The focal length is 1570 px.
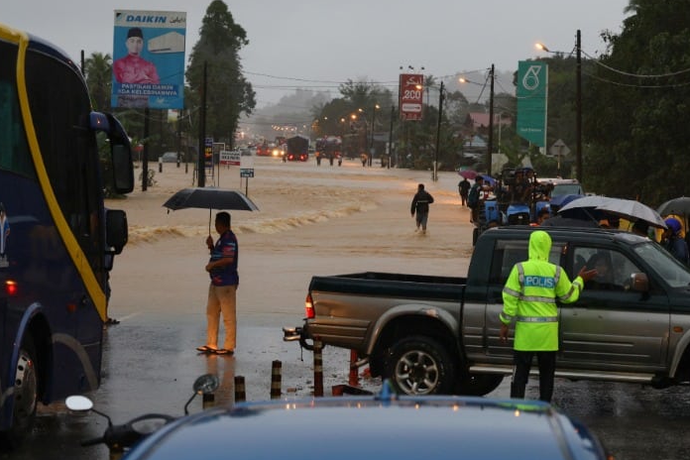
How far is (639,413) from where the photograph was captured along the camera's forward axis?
638 inches

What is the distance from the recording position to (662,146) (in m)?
67.3

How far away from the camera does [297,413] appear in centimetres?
438

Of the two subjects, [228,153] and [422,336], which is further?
[228,153]

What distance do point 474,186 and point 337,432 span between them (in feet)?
196

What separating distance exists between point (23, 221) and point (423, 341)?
4.78m

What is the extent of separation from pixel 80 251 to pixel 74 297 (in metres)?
0.44

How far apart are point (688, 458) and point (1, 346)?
5.72m

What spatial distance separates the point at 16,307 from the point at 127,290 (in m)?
20.7

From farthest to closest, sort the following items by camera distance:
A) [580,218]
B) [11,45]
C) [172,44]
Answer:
[172,44]
[580,218]
[11,45]

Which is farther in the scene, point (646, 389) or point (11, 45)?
point (646, 389)

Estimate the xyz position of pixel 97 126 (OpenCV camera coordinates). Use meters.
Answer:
(-2.33, -0.97, 14.69)

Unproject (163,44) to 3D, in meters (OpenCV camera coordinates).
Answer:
(-8.63, -8.82, 74.14)

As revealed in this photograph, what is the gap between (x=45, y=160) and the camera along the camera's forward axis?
43.7ft

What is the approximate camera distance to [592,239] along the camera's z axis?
15833mm

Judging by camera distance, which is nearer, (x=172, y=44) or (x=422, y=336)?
(x=422, y=336)

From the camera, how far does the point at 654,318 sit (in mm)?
15487

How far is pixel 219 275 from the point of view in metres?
20.6

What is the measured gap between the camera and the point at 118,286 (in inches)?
1364

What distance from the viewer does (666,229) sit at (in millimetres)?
26437

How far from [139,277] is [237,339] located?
14564 mm

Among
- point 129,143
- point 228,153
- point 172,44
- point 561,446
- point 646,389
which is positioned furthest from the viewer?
point 172,44

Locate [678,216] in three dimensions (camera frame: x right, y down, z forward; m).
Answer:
(8.34, -0.34, 39.54)
